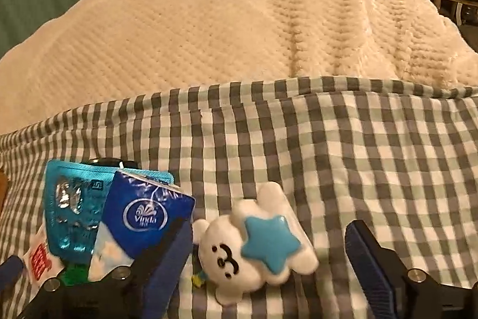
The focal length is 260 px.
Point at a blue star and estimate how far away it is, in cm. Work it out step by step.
Position in the image: (271, 244)
Edges: (245, 226), (292, 253)
Span in pixels = √((292 − 245)² + (253 − 226)²) = 54 px
Actual span ≈ 2.6 cm
Distance = focal length × actual span / span in pixels = 260 × 2.6 / 54 = 12.5 cm
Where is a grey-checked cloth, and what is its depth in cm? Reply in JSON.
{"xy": [472, 183], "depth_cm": 14.3}
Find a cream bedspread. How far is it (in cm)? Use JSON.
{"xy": [303, 4], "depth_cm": 25.7}
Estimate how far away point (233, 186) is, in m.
0.18
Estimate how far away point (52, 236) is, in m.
0.12
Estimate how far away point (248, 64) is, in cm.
23.3
